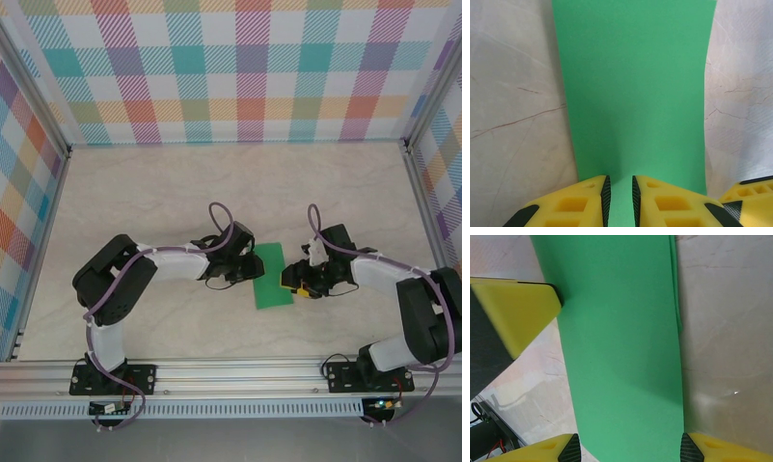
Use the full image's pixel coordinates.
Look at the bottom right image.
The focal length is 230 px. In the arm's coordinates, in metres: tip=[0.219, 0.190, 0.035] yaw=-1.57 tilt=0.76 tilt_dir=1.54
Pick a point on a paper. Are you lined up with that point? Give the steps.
Paper: pixel (618, 335)
Going straight down, the gripper lands at: (666, 415)
Offset right in the image: about -0.030 m
Offset up in the image: about 0.034 m
Image right, in the arm's axes = (cos(yaw), sin(yaw)) = (cos(-1.57), sin(-1.57)) = (0.001, -1.000)
Image up, in the arm's axes = (-sin(yaw), cos(yaw)) = (1.000, 0.001)
Move = offset right * image right + offset up * image up = -0.030 * (0.001, -1.000) + 0.034 * (1.000, 0.001) = (0.034, 0.030) m
Goal = tip + move = (0.219, 0.190) + (0.034, 0.030) = (0.253, 0.220) m
Distance to move = sqrt(0.034^2 + 0.030^2) = 0.045 m
Lined up (within 0.02 m)? 0.045 >= 0.02, so no
